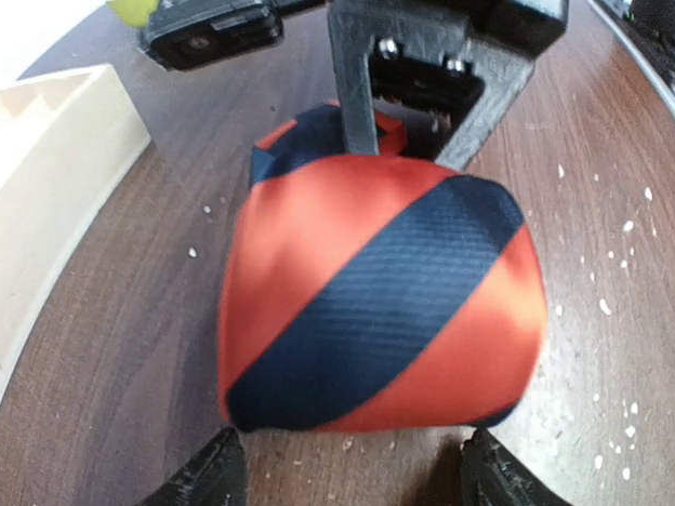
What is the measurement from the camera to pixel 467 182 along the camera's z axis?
78 millimetres

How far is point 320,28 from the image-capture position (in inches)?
9.25

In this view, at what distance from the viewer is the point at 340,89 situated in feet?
0.33

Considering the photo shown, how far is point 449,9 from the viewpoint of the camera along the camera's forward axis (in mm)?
90

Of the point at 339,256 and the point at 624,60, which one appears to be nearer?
the point at 339,256

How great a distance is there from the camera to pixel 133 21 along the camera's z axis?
0.26m

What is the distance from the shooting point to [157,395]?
0.11 metres

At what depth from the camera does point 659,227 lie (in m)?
0.12

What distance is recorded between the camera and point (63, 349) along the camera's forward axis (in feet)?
0.40

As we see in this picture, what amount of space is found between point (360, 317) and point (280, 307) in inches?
0.59

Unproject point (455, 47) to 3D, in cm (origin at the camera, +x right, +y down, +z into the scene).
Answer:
(3.5, -6.2, 9.3)

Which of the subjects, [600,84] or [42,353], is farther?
[600,84]

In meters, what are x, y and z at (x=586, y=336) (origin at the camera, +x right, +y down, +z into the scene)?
(0.088, 0.029, 0.106)

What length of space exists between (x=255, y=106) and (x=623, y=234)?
0.20 meters

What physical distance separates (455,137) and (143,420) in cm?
13.9

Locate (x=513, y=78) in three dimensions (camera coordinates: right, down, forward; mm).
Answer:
(53, -53, 93)

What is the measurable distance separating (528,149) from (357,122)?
10.1cm

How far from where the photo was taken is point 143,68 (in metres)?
0.24

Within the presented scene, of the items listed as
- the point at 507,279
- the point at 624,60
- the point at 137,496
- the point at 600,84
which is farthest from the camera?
the point at 624,60

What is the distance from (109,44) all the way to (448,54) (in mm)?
375

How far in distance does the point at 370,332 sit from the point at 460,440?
0.195 feet

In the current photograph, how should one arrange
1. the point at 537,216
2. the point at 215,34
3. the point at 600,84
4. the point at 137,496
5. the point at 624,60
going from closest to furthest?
the point at 137,496 < the point at 215,34 < the point at 537,216 < the point at 600,84 < the point at 624,60

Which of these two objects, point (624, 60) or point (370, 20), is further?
point (624, 60)
